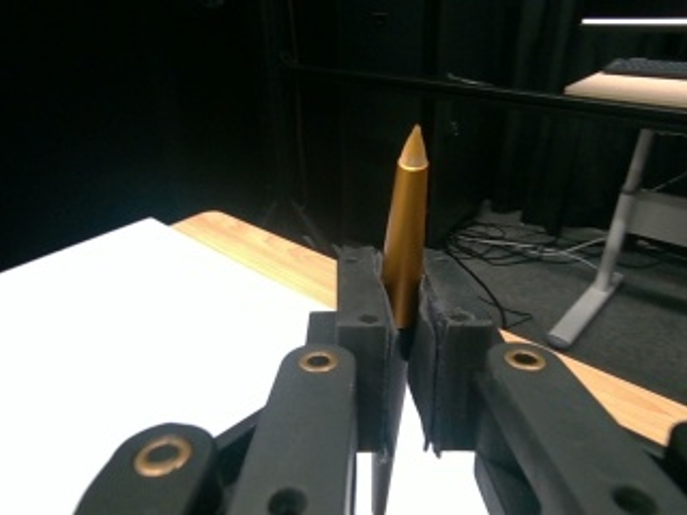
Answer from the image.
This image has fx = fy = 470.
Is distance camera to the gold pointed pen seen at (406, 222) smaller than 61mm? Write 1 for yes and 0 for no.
0
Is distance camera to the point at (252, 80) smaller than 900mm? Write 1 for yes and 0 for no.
0
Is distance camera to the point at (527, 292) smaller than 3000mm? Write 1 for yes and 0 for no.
1
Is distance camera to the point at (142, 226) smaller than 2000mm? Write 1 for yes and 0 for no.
1
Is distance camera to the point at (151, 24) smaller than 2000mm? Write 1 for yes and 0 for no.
1
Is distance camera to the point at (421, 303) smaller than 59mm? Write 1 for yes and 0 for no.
0
